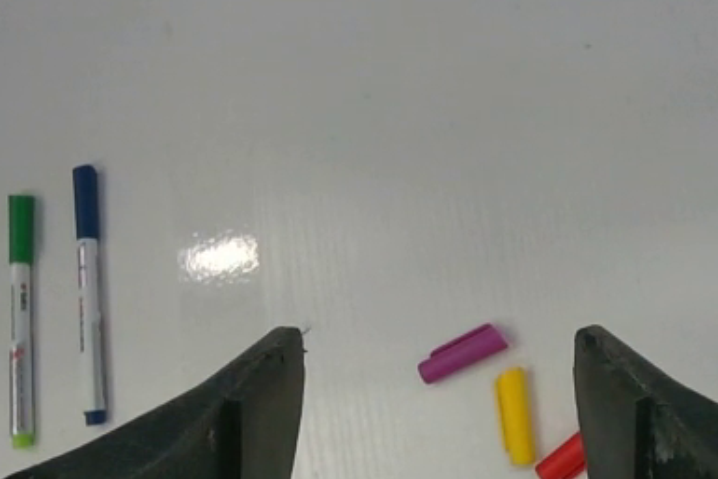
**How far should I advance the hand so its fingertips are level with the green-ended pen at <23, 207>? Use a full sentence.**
The forward distance from the fingertips along the approach axis to the green-ended pen at <23, 207> is 20.1 centimeters.

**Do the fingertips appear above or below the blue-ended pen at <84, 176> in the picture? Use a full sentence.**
In the picture, the fingertips are below the blue-ended pen at <84, 176>.

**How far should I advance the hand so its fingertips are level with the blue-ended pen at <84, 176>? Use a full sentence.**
The forward distance from the fingertips along the approach axis to the blue-ended pen at <84, 176> is 20.9 centimeters.

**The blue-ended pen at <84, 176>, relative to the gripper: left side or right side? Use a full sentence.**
In the photo, the blue-ended pen at <84, 176> is found to the left of the gripper.

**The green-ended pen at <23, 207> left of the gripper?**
Yes.

